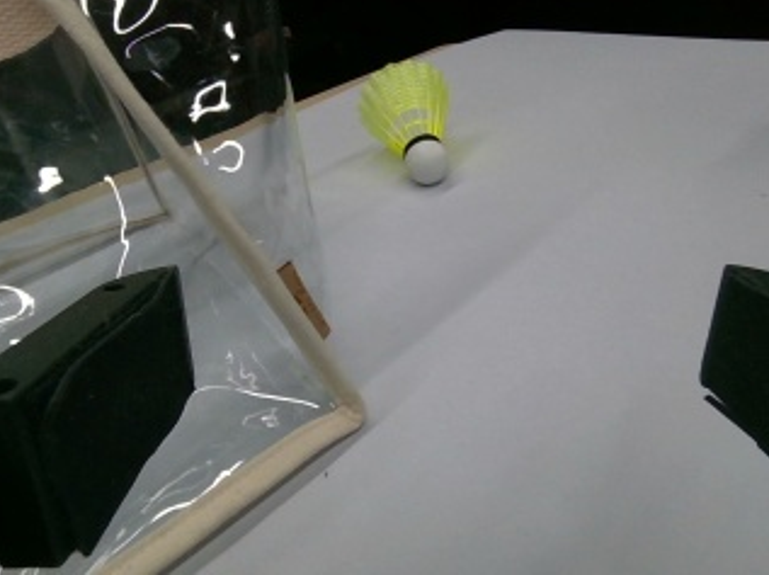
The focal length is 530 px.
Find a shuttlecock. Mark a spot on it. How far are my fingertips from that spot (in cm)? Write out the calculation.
Where the fingertips would meet: at (455, 318), depth ≈ 11.4 cm
Shuttlecock: at (403, 95), depth ≈ 34.0 cm
Forward = object depth - fingertip depth = 34.0 - 11.4 = 22.6 cm
Right of the fingertips ≈ -1.4 cm
Down from the fingertips ≈ -12.9 cm
Straight-line distance = √(forward² + right² + down²) = √(22.6² + (-1.4)² + (-12.9)²) = 26.1 cm
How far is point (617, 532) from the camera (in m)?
0.146
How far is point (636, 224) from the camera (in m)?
0.267
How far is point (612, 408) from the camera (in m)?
0.180
